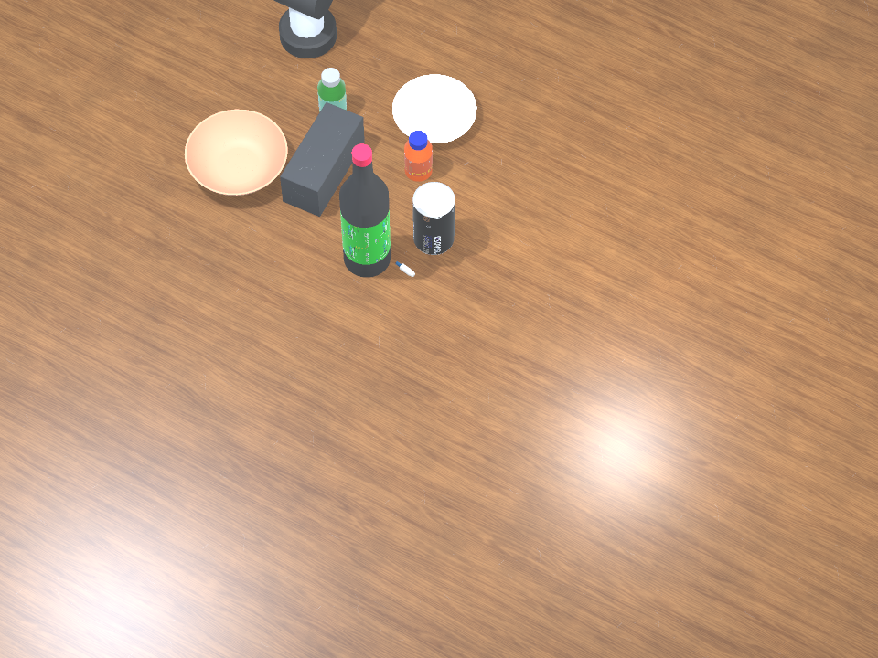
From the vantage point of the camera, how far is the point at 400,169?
3.432 metres

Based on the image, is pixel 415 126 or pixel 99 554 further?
pixel 415 126

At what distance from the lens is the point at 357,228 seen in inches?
126.21

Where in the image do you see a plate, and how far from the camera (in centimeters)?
(434, 108), 348.8 centimeters

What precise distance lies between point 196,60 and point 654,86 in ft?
2.556

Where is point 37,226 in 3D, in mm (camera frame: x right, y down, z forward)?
(-653, -167, 3376)

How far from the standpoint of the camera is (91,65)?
3533 mm

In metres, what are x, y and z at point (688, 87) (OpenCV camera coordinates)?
(0.421, -0.409, 3.516)

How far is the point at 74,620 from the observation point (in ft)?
9.987

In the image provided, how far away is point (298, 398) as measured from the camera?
322.4 cm

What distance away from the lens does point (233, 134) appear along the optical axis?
11.316 ft

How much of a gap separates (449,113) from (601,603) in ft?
2.957

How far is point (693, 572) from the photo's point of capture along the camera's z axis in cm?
308.6

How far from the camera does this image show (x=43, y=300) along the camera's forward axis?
10.853 ft

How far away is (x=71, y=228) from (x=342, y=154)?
455 millimetres

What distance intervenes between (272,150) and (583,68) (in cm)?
55.3
